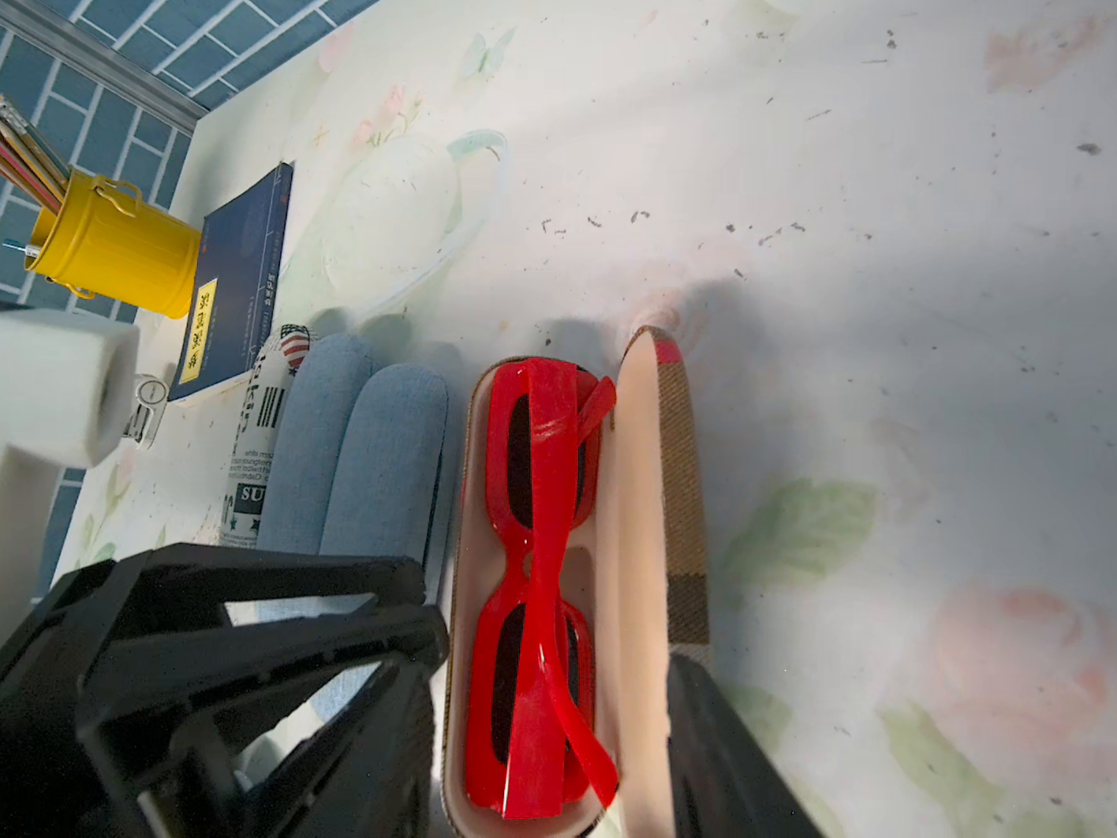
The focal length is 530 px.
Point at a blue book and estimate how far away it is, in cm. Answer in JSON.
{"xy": [227, 330], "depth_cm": 45.5}
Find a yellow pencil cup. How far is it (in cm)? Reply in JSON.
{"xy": [117, 248], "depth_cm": 48.0}
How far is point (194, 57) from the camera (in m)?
0.631
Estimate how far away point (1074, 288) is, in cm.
15.8
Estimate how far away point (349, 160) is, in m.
0.433
